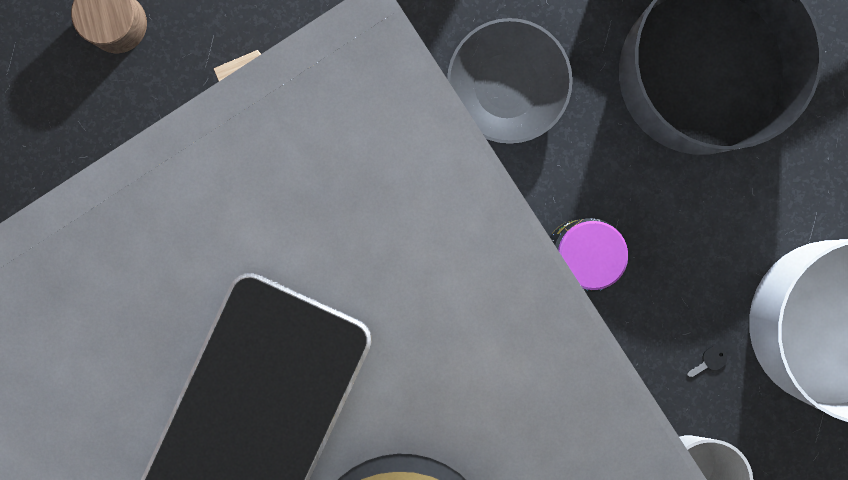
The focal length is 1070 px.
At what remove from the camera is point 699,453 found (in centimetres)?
106.3

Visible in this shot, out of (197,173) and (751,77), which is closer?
(197,173)

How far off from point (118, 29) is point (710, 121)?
22.89 inches

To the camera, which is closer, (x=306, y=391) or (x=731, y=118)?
(x=306, y=391)

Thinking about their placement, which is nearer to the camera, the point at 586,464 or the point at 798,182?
the point at 586,464

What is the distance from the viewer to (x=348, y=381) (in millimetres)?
499

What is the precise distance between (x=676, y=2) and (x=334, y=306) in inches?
26.86

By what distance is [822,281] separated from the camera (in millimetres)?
1063

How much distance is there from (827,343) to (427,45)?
495mm

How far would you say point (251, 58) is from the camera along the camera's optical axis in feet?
3.349

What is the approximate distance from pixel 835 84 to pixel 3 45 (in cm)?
82.9

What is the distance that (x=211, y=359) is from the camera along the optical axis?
499mm

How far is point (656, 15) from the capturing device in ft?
3.486

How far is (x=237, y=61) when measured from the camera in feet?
3.349

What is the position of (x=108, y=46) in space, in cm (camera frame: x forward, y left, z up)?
(102.8, 30.3, 18.6)

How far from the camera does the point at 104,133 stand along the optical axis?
3.499 ft

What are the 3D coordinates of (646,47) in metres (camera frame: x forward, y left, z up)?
(1.062, -0.221, 0.191)
